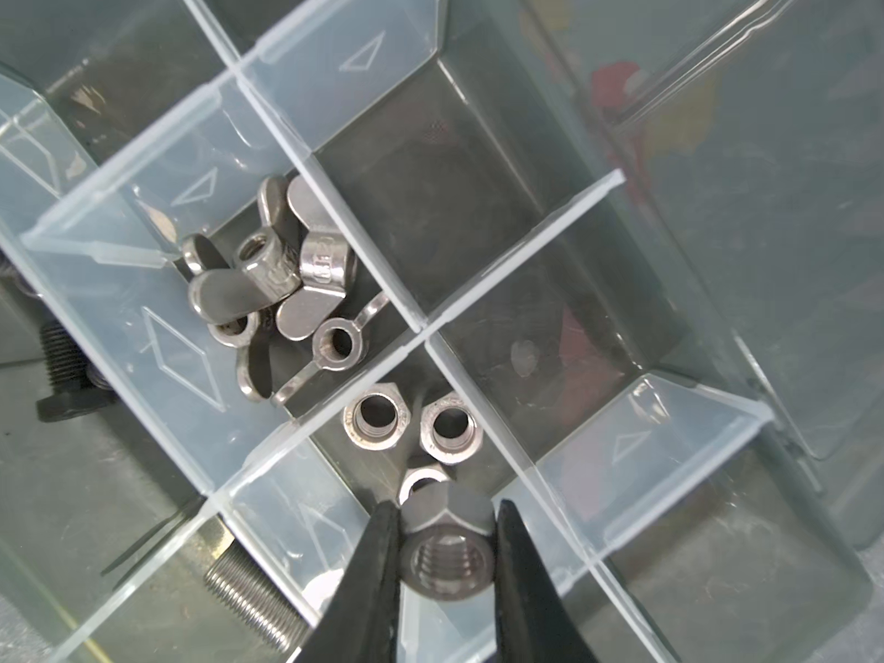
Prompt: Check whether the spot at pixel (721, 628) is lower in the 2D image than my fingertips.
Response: Yes.

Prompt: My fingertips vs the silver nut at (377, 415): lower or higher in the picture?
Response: Lower.

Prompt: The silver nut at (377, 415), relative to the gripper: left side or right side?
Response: Left.

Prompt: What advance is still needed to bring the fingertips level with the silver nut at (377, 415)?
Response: 5.1 centimetres.

